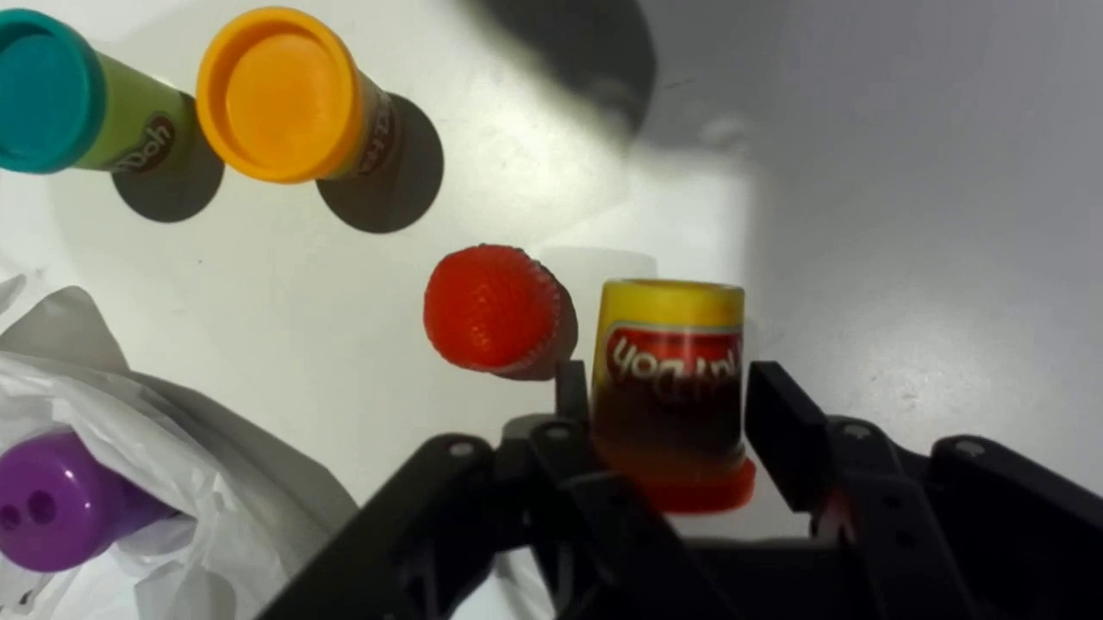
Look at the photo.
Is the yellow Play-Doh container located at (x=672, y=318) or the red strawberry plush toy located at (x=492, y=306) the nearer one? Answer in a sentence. The nearer to the camera, of the yellow Play-Doh container located at (x=672, y=318) and the red strawberry plush toy located at (x=492, y=306), is the yellow Play-Doh container.
